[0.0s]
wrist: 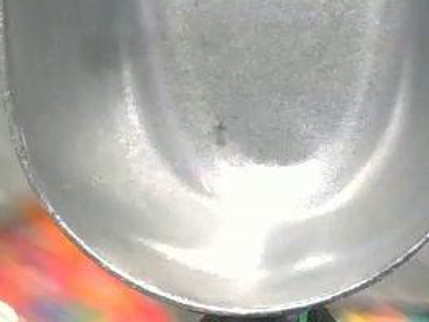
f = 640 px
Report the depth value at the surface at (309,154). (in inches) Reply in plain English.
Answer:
The surface at (309,154) appears at a camera distance of 4.9 in.
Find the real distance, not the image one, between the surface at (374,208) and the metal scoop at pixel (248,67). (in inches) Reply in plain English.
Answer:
The straight-line distance between the surface at (374,208) and the metal scoop at pixel (248,67) is 1.6 in.
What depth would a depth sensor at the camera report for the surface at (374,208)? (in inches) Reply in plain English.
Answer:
The estimated depth of the surface at (374,208) from the camera is 4.4 in.
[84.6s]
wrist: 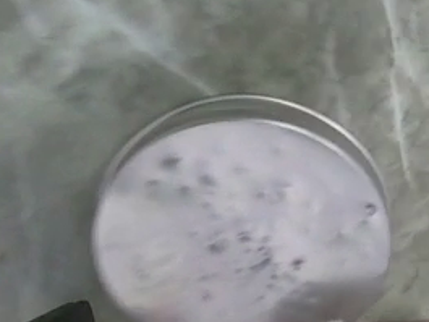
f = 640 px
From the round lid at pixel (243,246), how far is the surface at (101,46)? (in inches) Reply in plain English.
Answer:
The actual distance between the round lid at pixel (243,246) and the surface at (101,46) is close to 2.6 in.
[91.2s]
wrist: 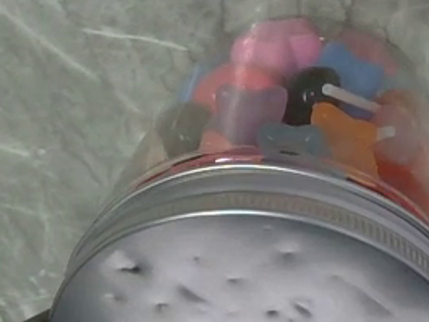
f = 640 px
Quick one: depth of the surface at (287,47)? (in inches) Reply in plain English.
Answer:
The distance from the camera to the surface at (287,47) is 6.4 in.
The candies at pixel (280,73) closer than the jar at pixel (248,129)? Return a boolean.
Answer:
False
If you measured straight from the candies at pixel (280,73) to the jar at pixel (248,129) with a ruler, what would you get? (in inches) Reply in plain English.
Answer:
A straight line from the candies at pixel (280,73) to the jar at pixel (248,129) would be 1.1 in long.
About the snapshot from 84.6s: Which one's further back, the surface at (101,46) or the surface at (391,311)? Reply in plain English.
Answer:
Of the surface at (101,46) and the surface at (391,311), the camera is farther from the surface at (391,311).
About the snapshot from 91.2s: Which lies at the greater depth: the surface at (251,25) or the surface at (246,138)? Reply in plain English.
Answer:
In terms of distance to the camera, between the surface at (251,25) and the surface at (246,138) the larger belongs to the surface at (251,25).
